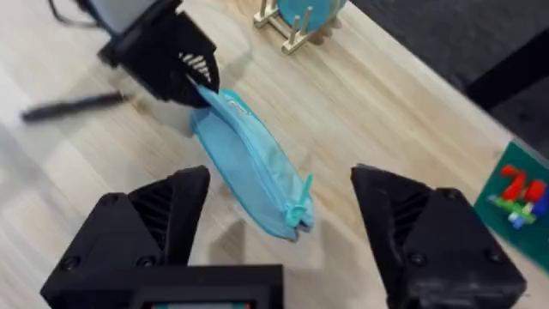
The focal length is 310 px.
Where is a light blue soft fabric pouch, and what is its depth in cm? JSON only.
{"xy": [269, 189], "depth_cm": 35.2}
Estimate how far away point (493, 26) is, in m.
1.774
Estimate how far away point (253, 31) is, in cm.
51.9
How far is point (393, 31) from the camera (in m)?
1.652
